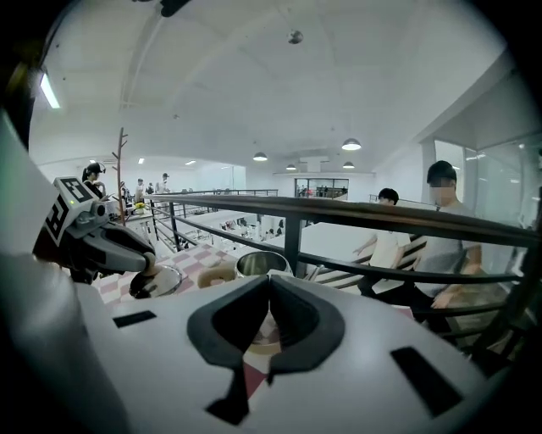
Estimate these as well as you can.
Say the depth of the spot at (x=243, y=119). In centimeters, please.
around 337.5 centimeters

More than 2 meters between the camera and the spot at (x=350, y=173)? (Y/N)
Y

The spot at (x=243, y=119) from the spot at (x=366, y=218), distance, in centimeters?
around 438.2 centimeters

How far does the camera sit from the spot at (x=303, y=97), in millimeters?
around 2394 millimeters

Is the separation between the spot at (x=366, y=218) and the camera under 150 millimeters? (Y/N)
N

